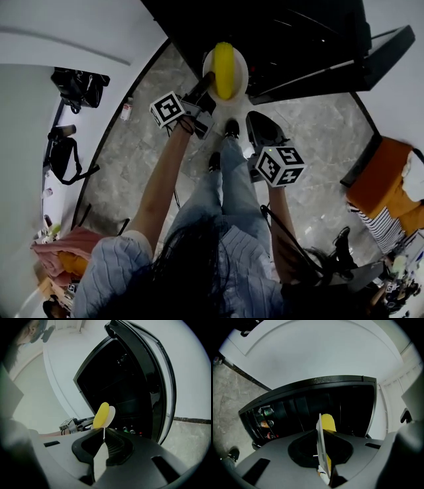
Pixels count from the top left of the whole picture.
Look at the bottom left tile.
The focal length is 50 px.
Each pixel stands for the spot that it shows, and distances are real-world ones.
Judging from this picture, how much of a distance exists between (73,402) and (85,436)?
736mm

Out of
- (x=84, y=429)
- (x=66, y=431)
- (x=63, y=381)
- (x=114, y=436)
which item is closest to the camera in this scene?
(x=114, y=436)

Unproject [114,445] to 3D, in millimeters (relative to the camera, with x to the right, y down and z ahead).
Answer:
(15, 77, 75)

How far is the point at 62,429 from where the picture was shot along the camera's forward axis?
0.153 meters

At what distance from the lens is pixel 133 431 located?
445 millimetres

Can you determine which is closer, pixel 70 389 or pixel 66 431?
pixel 66 431

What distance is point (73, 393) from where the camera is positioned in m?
0.631

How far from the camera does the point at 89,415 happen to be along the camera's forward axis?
746 mm

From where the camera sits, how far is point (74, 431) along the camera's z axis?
152 millimetres

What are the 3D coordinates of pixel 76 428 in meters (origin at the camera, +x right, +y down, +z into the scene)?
(-0.109, 0.091, 0.160)

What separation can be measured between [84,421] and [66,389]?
681 mm

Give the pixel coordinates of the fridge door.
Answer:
(159,389)

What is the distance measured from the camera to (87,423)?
0.198 meters

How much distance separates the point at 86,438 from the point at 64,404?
2.578 feet

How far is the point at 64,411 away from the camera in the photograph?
64.2 centimetres

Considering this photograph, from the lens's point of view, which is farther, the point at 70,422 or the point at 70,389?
the point at 70,389

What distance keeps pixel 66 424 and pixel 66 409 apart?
620 millimetres

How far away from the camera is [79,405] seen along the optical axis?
685mm
